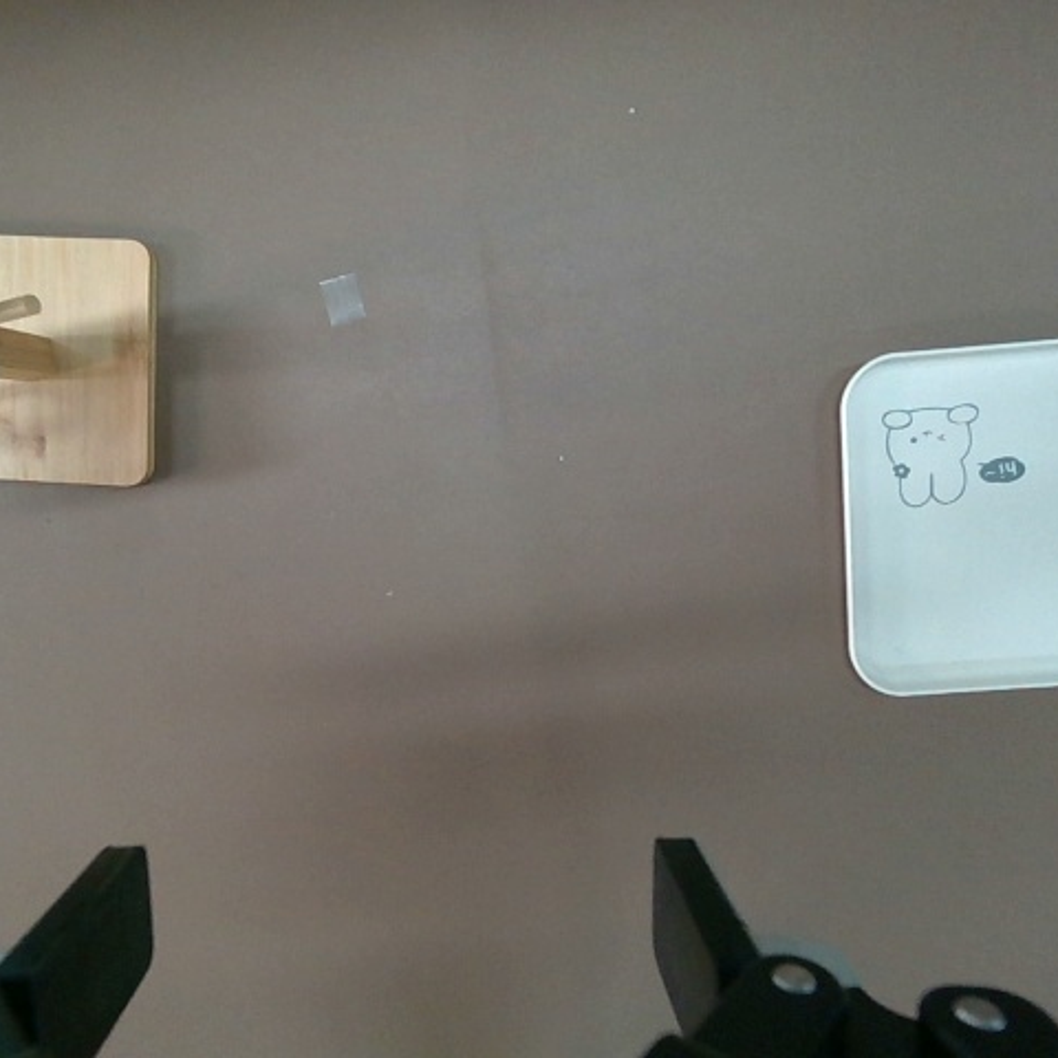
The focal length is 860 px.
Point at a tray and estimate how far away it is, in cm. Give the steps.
Pixel: (999, 463)
Edges: (998, 346), (1011, 687)
Size in the image = sqrt((1011 - 998)^2 + (687 - 346)^2) = 341 px
Actual size ≈ 21.9 cm
Distance = focal length * actual size / size in the image = 860 * 21.9 / 341 = 55.2 cm
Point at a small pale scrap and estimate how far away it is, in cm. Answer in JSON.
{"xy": [338, 292], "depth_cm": 55.4}
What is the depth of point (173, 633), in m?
0.585
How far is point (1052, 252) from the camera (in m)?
0.524
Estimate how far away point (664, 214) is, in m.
0.536
